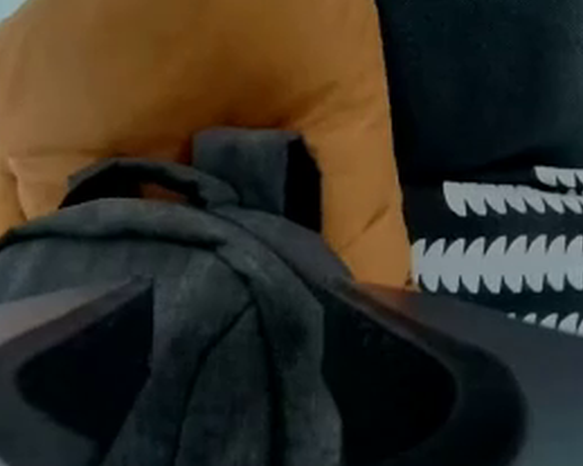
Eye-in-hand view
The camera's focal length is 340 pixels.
1. From where this photo was taken, how far away is point (x=316, y=21)?
0.165 m
2. What is the depth value of point (x=185, y=55)?
0.183 m
3. I'd like to know how much farther point (x=417, y=127) is than point (x=217, y=196) from where the camera is.
0.098 m
